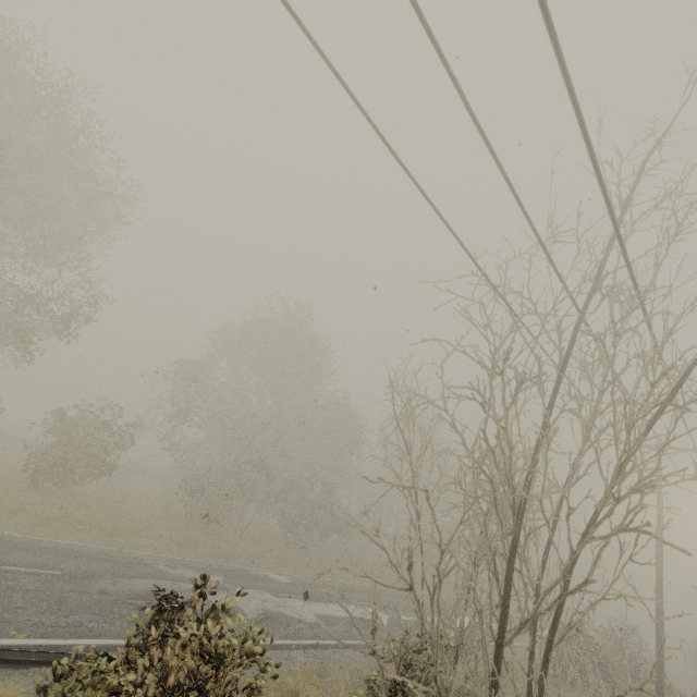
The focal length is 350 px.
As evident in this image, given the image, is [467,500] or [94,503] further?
[94,503]

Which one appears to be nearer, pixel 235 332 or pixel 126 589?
pixel 126 589

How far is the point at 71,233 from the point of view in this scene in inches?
752

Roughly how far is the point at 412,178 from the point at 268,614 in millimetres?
15296

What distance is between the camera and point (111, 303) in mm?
17406

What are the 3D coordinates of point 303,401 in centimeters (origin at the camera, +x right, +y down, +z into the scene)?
(-427, 499, 3291)

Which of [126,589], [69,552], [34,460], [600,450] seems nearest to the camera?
[600,450]

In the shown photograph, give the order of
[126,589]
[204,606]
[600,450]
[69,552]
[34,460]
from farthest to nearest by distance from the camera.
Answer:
1. [34,460]
2. [69,552]
3. [126,589]
4. [600,450]
5. [204,606]

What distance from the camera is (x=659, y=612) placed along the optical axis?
14734 millimetres

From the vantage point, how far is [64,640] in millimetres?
7992

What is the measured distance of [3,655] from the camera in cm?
685

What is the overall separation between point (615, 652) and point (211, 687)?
85.5 feet

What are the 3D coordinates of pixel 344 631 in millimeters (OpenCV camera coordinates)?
(-155, 11486, 14164)

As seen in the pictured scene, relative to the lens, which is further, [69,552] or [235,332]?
[235,332]

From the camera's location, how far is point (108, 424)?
22.4 meters

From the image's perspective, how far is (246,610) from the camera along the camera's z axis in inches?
502

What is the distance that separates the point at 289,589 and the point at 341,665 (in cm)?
575

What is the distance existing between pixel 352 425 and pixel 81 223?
78.1 ft

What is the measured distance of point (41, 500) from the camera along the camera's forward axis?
704 inches

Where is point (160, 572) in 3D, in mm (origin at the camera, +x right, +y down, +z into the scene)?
(-7265, 8654, 13477)

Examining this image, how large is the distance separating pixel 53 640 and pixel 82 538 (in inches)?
342

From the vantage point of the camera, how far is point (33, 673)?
22.9 feet
